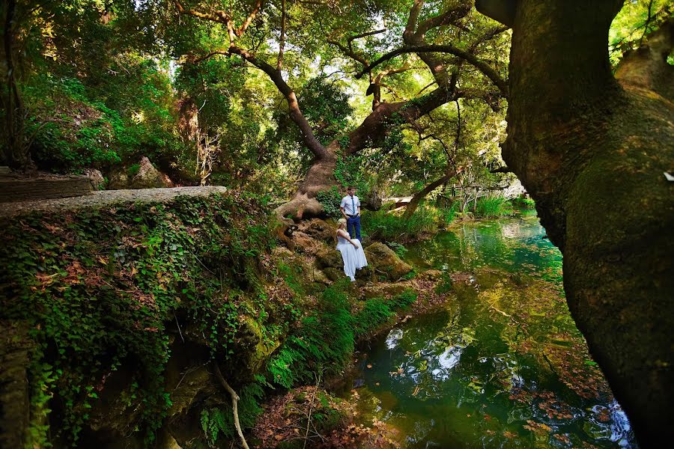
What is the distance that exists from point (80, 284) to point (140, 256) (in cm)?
57

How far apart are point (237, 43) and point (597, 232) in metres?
12.3

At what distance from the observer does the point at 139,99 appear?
902 cm

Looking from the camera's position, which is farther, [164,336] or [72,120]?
[72,120]

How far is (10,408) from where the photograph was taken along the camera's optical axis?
171cm

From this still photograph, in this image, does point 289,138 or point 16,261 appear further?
point 289,138

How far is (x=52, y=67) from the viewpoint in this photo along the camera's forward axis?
7781 mm

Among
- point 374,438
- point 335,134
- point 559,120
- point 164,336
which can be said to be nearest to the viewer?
point 559,120

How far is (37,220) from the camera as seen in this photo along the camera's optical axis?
2.58m

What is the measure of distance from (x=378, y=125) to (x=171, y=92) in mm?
7934

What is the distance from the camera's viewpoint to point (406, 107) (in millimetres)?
12625

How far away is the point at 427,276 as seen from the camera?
9.57 meters

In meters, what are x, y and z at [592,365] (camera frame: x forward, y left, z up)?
(5.02, -3.97, -2.19)

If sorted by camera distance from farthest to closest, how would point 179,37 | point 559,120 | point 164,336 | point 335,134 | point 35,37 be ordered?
1. point 335,134
2. point 179,37
3. point 35,37
4. point 164,336
5. point 559,120

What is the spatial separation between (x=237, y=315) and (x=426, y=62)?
9551 mm

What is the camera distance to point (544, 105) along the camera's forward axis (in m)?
2.20

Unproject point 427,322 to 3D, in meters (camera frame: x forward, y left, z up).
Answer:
(7.19, -2.03, -2.18)

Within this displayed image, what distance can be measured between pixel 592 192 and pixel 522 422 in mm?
3642

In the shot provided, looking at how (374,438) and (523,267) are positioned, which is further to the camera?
(523,267)

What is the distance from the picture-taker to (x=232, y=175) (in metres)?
12.3

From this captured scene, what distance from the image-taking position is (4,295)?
2096mm

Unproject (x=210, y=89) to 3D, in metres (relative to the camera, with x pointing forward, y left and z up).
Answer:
(11.24, 4.42, 4.71)

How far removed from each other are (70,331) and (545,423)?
16.8 ft
